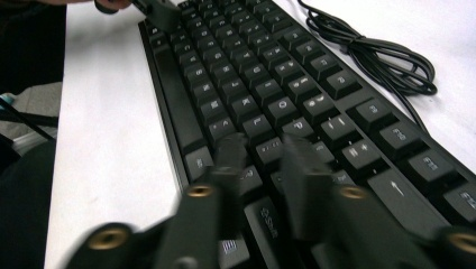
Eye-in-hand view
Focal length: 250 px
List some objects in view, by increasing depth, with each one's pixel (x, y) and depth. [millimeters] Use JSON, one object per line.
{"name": "coiled black cable", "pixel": [403, 72], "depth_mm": 163}
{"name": "black computer keyboard", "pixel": [248, 67], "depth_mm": 180}

